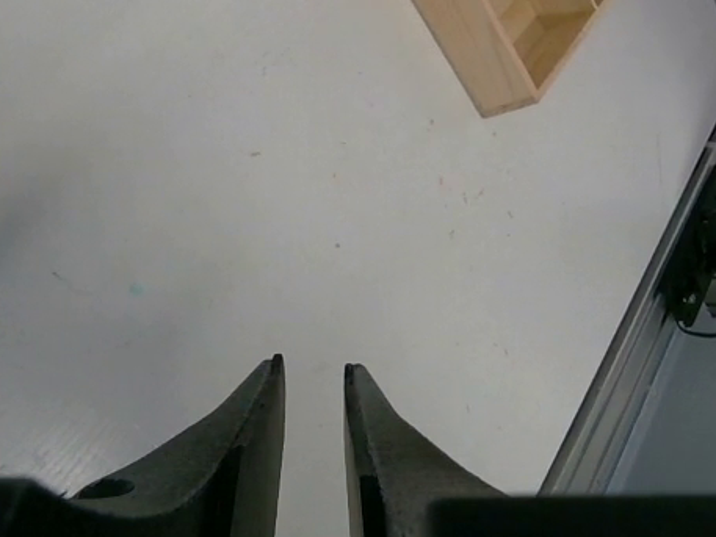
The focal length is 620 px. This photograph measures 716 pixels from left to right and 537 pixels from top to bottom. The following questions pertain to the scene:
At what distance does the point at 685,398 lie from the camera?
65.9cm

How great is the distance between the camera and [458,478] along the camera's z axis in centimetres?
8.2

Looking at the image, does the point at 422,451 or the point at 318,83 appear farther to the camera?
the point at 318,83

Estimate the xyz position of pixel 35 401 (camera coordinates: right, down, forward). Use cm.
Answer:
(-14.8, 6.1, 27.3)

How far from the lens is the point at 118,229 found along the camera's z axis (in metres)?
0.301

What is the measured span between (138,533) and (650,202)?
0.674 meters

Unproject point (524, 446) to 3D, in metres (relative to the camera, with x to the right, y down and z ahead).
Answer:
(0.134, 0.144, 0.491)

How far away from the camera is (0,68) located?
0.895ft

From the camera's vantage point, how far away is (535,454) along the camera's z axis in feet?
1.637

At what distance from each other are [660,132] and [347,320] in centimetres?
45.1

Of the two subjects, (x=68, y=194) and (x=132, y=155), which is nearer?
(x=68, y=194)

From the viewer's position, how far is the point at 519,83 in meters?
0.432

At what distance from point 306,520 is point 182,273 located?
16.6 cm

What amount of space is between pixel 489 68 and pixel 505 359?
0.217 m

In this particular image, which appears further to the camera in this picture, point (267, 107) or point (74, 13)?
point (267, 107)

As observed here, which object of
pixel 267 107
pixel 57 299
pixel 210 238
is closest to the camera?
pixel 57 299

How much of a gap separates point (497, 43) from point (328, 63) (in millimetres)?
118

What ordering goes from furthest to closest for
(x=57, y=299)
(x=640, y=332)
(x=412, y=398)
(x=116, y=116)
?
(x=640, y=332)
(x=412, y=398)
(x=116, y=116)
(x=57, y=299)

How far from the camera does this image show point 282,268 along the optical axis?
0.359 meters

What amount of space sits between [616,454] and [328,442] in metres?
0.335

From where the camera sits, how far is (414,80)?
0.433m

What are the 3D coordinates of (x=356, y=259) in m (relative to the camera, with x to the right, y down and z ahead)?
(-0.001, -0.006, 0.394)

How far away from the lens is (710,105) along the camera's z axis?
72.8 cm
